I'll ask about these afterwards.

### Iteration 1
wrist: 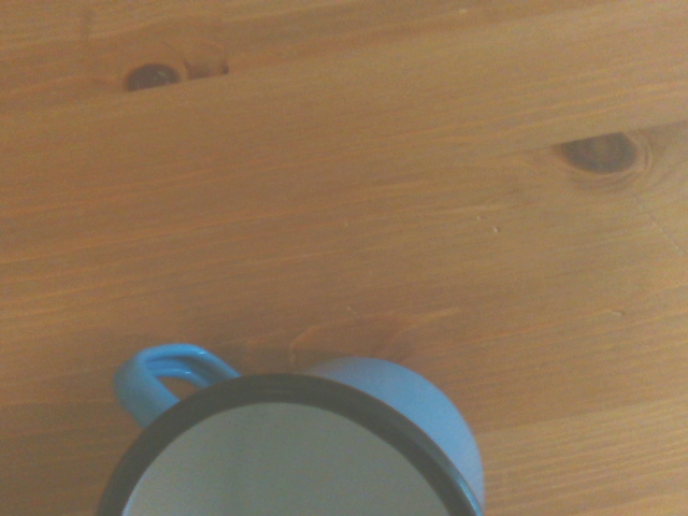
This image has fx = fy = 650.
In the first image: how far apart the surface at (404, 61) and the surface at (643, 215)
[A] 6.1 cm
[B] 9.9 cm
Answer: B

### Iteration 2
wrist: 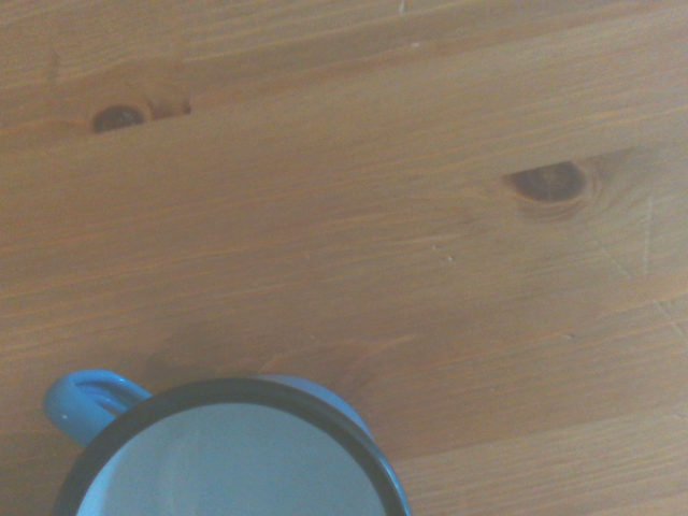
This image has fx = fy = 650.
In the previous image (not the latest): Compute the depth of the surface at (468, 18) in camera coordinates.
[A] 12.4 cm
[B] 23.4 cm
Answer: B
